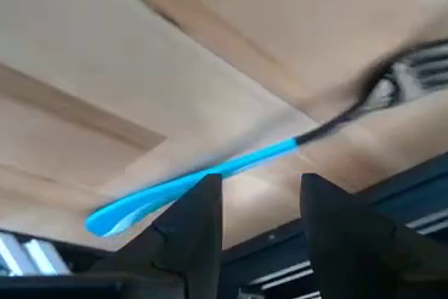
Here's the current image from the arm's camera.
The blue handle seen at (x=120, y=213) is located 0.061 meters from the end effector's fingertips.
